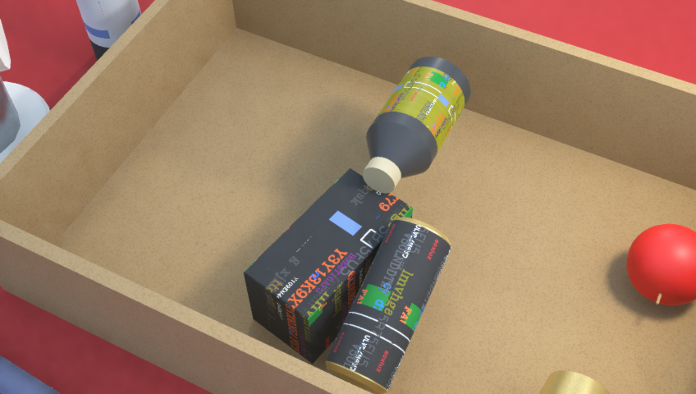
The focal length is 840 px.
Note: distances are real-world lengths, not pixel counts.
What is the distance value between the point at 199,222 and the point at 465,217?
0.832 feet

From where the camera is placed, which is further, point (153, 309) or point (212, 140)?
point (212, 140)

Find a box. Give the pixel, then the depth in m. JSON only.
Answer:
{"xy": [321, 264], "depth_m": 0.680}

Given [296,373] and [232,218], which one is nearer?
[296,373]

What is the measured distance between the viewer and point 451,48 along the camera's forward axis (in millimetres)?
831

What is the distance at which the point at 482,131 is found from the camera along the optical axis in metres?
0.868

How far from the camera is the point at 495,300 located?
75.1cm

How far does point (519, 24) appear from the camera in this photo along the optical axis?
967 mm

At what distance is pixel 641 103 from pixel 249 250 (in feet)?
1.263

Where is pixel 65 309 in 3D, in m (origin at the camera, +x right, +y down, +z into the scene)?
(-0.242, 0.096, 0.720)

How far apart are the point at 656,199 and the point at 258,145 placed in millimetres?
395

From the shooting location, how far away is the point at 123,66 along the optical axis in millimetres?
787

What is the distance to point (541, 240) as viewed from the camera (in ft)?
2.586

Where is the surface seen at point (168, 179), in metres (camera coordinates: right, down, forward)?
(-0.178, -0.017, 0.834)

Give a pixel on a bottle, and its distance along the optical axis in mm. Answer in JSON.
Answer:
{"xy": [414, 122], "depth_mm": 712}

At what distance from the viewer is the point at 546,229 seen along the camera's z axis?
0.795 metres

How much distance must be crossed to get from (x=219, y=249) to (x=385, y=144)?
0.631 feet

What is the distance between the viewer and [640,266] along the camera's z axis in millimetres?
713

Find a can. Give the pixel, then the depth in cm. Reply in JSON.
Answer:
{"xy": [389, 305], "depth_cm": 64.3}
